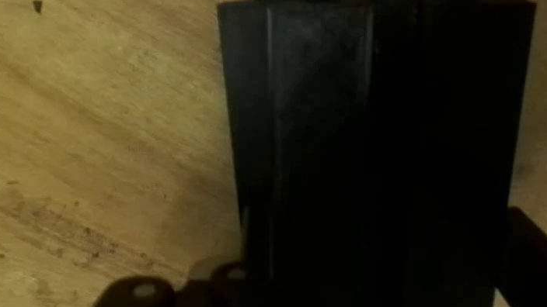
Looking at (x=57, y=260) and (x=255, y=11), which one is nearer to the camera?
(x=255, y=11)

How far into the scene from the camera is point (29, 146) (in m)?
0.23

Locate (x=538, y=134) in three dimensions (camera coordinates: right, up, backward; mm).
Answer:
(106, 8, -227)

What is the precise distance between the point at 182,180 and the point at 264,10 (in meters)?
0.10

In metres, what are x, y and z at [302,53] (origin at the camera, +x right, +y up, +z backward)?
(0.007, 0.025, -0.141)

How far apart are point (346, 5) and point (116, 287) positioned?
3.26 inches

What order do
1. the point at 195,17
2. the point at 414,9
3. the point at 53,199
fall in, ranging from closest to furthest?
the point at 414,9 → the point at 195,17 → the point at 53,199

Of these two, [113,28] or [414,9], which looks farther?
[113,28]

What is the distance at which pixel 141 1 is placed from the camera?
211mm

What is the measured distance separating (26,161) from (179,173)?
0.06 m

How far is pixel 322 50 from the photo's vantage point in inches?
5.53

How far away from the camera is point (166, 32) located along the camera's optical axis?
8.46 inches

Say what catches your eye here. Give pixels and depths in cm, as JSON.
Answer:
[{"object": "black bars", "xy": [324, 77], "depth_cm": 14.3}]

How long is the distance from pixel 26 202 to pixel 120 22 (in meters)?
0.09

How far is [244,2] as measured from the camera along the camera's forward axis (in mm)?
154

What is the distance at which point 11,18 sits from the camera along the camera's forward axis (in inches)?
8.39

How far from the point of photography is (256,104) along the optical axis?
0.16 metres

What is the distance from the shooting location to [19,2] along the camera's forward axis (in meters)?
0.21
